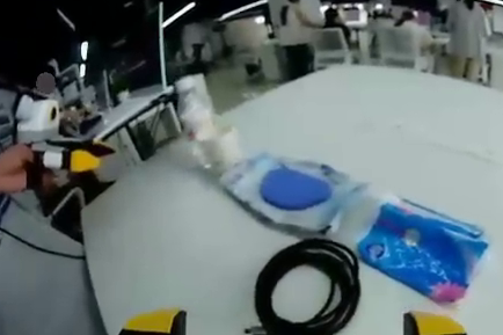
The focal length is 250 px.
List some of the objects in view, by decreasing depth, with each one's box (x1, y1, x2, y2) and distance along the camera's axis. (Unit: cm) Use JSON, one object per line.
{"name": "white chair", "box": [313, 28, 352, 70], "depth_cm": 244.5}
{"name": "white chair", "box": [377, 28, 429, 72], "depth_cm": 214.6}
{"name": "white plastic bottle", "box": [175, 77, 217, 168], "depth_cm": 38.2}
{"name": "white paper cup", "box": [199, 128, 243, 173], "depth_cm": 36.9}
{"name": "blue wipes packet", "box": [358, 201, 488, 303], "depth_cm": 21.9}

